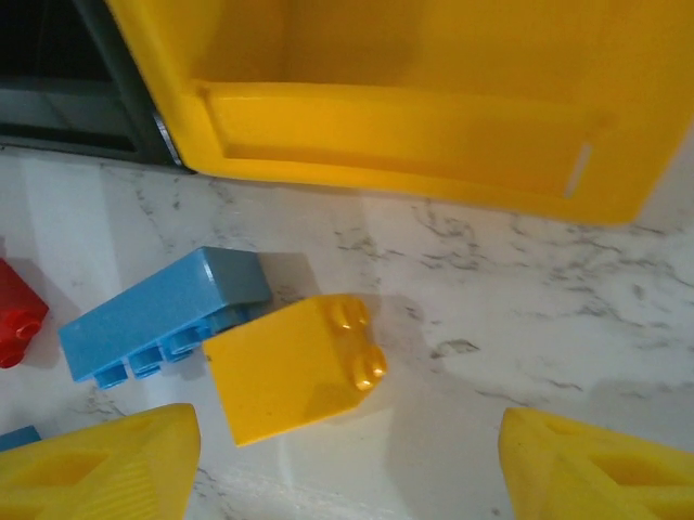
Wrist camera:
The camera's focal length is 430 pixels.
Operator: From the gripper's fingertips, is the yellow bin @ column 545, row 107 farther than 2 inches away in a straight line?
Robot: yes
Operator: If we moved the small blue brick @ column 210, row 291 instead of the camera, which way sideways would it need to go to be horizontally centred in the photo?
Robot: right
Operator: which way does the red lego @ column 23, row 309 need to move to get to the yellow lego @ column 299, row 365? left or right?
Robot: right
Operator: In image coordinates, must the yellow bin @ column 545, row 107 move up or down to reach the red lego @ column 23, row 309?
Robot: down
Operator: Moving the yellow bin @ column 545, row 107 so it sits at the red lego @ column 23, row 309: farther from the camera, or closer to the camera?
Robot: farther
Operator: Moving the yellow lego @ column 299, row 365 toward the yellow bin @ column 545, row 107: up or down, as seen in the picture?
Robot: up
Operator: The yellow lego @ column 299, row 365 is fixed in place. Closer to the camera or farther from it: which way does the red lego @ column 23, row 309 have to go to reach it?
Robot: closer
Operator: Should the gripper be moved down or up in the picture so that it moves toward the small blue brick @ column 210, row 291?
Robot: up
